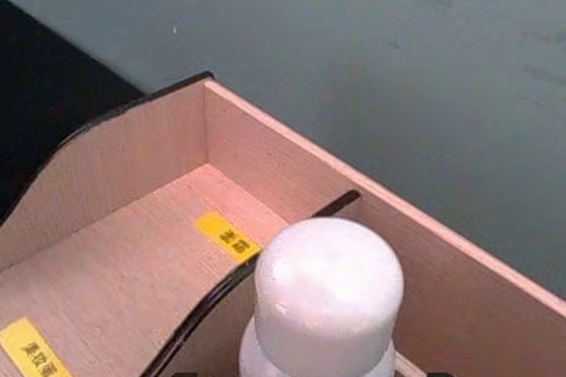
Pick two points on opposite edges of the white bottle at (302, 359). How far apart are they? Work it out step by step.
True size ≈ 4.1 cm
Endpoints: (240, 352), (392, 370)
Size in the image = √((392 - 240)² + (370 - 352)²) = 153 px
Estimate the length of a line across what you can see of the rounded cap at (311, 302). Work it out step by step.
True size ≈ 3.4 cm
Endpoints: (256, 302), (400, 302)
Size in the image = 400 - 256 = 144 px
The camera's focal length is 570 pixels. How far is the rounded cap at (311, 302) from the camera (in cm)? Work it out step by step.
Distance = focal length · true size / size in the image = 570 · 3.4 / 144 = 13.5 cm
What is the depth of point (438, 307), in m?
0.238
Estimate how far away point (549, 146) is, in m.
0.277
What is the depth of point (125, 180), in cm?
28.8
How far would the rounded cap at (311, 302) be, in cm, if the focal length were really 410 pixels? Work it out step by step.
Distance = focal length · true size / size in the image = 410 · 3.4 / 144 = 9.7 cm
